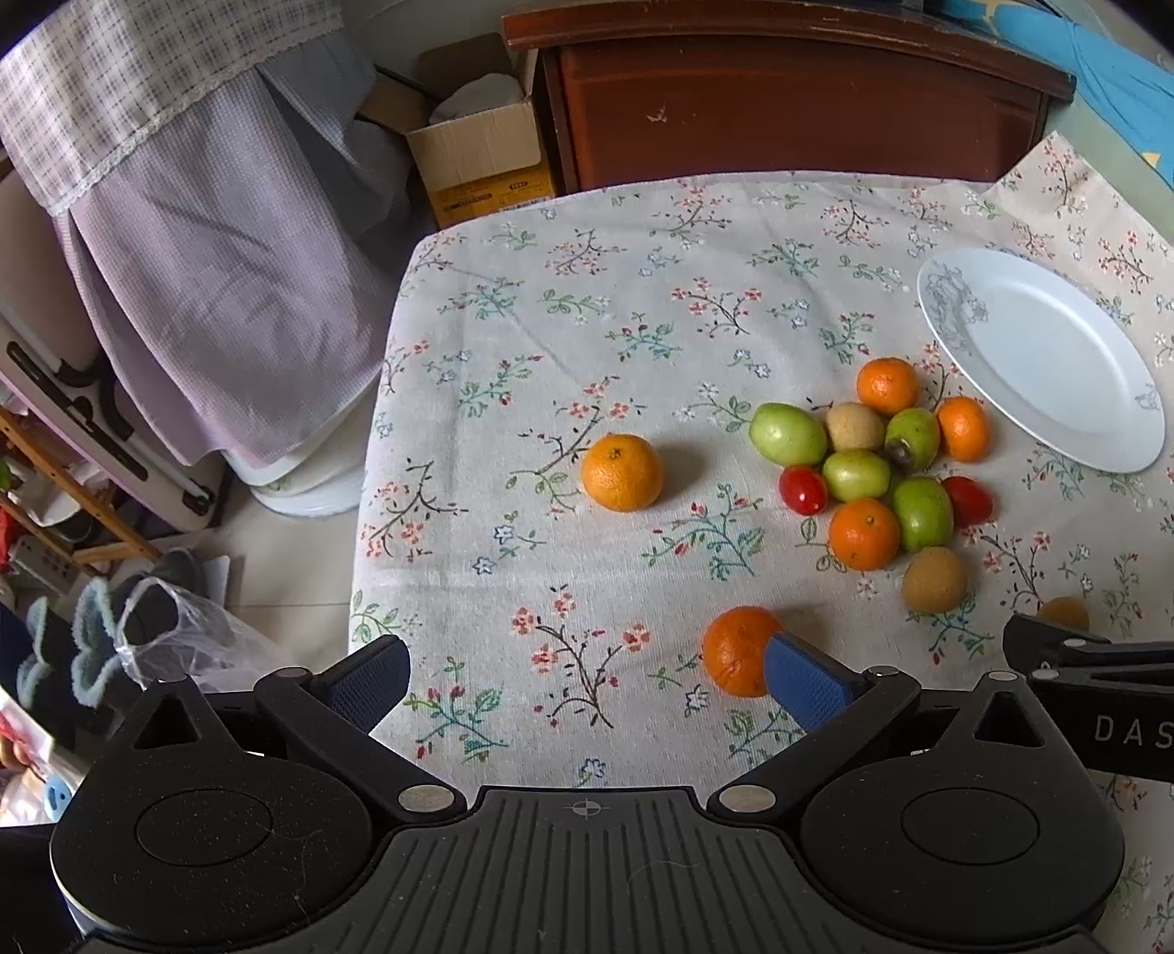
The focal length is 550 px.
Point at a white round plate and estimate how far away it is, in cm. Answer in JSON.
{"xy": [1029, 339], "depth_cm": 26.2}
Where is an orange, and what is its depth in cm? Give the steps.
Pixel: (621, 472)
Edge pixels: (580, 472), (662, 472)
Size in pixels = 662 − 580 = 82 px
Real size ≈ 3.4 cm
Depth = focal length × real size / size in pixels = 550 × 3.4 / 82 = 22.8 cm
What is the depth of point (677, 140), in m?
0.34
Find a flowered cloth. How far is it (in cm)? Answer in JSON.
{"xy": [658, 310], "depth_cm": 30.9}
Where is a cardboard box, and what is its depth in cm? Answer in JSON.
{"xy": [478, 164], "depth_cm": 44.9}
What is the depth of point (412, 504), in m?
0.25
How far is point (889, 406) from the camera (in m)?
0.23
